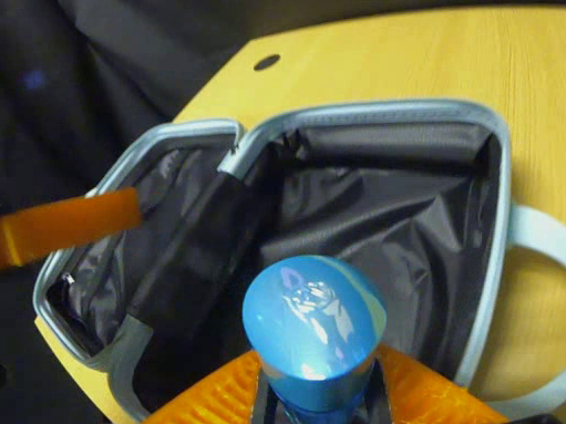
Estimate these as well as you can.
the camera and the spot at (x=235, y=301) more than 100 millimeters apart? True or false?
true

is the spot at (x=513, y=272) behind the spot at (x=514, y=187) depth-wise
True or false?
false

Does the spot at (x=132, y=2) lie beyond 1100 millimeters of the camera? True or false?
false

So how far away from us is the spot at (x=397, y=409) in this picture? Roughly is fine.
91 millimeters

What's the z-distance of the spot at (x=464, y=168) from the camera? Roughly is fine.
270 millimeters

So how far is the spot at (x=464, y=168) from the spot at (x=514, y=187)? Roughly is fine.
51 millimeters

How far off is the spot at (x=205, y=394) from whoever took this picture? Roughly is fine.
104 millimeters

